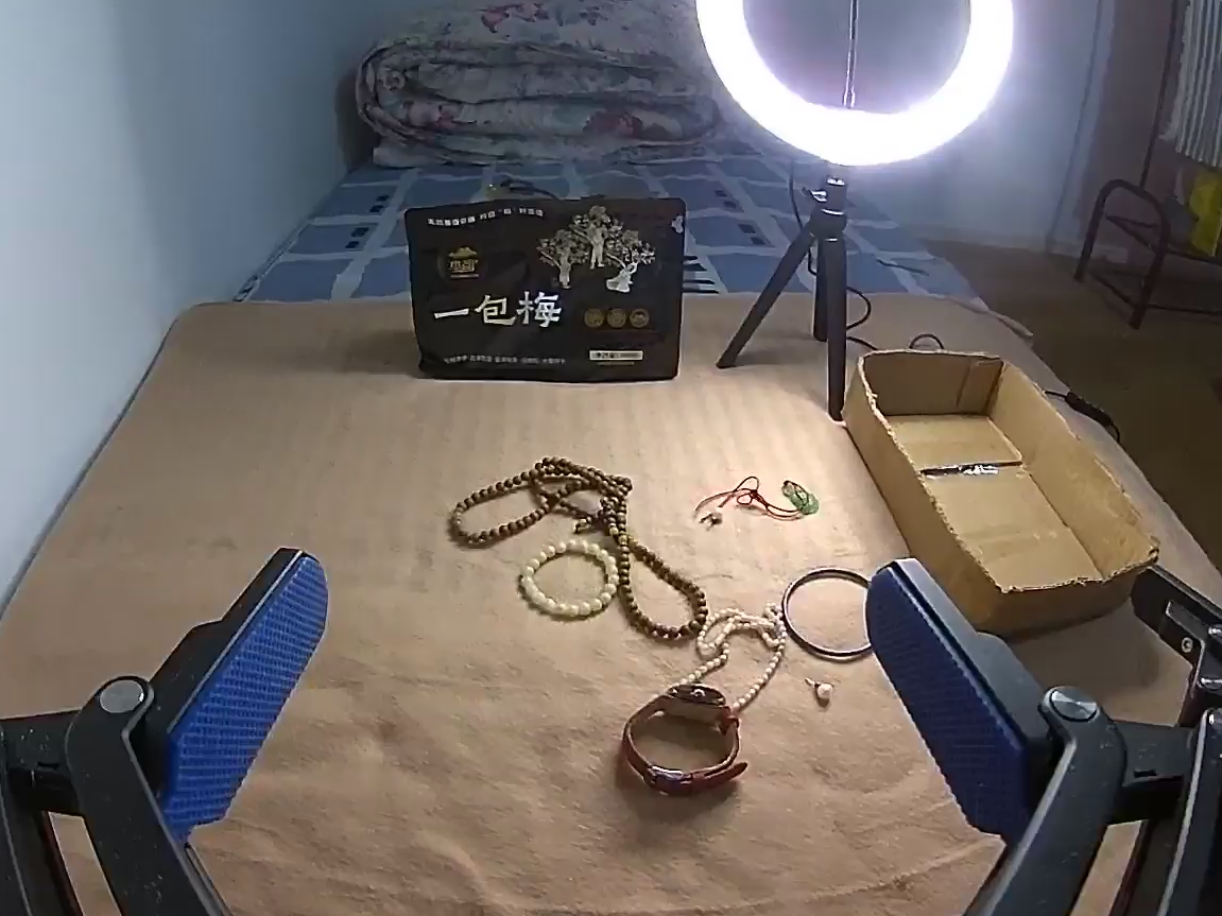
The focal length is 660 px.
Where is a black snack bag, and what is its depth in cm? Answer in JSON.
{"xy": [519, 286], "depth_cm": 56.0}
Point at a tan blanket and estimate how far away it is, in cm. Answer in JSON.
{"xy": [436, 793], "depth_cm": 27.1}
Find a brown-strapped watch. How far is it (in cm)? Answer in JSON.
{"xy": [690, 703], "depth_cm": 30.3}
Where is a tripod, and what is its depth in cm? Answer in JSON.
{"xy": [826, 232], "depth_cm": 52.5}
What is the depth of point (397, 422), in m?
0.521
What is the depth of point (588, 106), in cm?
117.7
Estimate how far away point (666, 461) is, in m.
0.493
